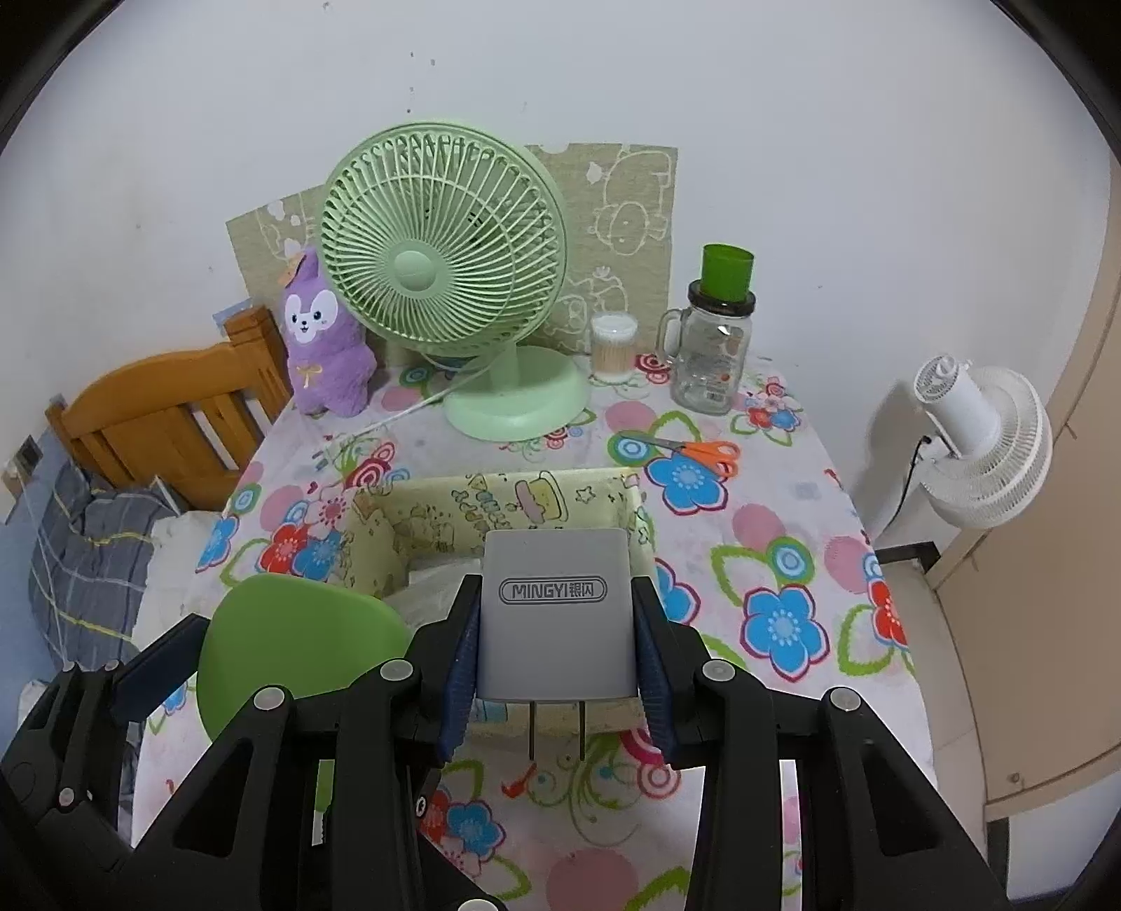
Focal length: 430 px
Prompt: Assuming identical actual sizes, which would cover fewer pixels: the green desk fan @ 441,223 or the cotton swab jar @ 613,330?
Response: the cotton swab jar

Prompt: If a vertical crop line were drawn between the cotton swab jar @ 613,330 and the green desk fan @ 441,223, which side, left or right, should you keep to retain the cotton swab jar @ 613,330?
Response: right

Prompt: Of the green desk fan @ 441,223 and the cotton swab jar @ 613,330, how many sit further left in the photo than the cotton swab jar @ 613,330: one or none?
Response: one

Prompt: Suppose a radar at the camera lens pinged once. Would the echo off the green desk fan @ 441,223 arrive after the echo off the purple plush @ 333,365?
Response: no

